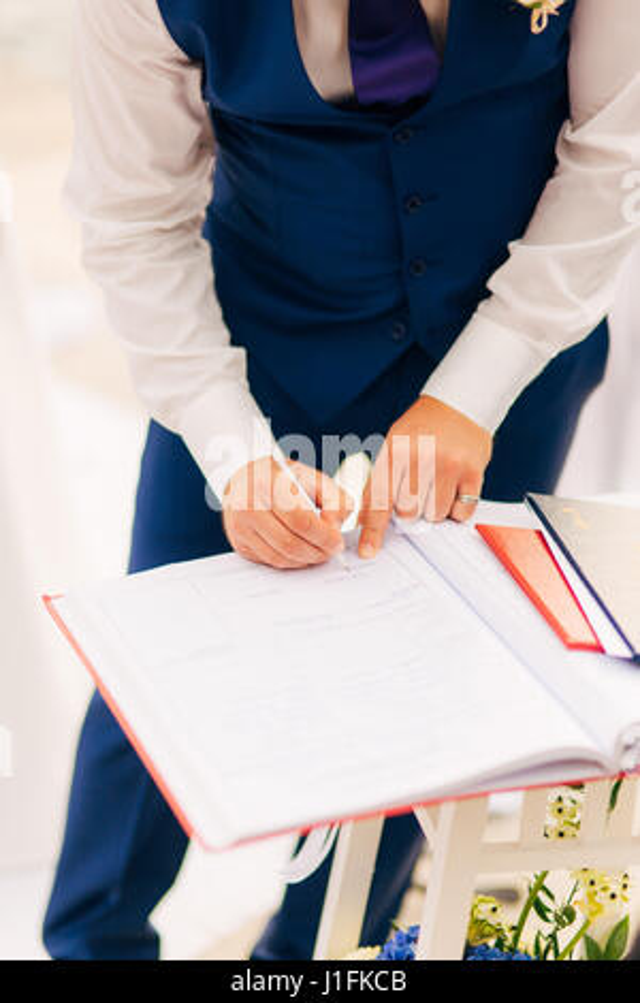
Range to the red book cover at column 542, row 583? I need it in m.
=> 1.28 m
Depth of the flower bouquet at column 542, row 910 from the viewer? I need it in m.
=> 1.32 m
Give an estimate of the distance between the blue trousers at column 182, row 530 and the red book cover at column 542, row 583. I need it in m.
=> 0.45 m
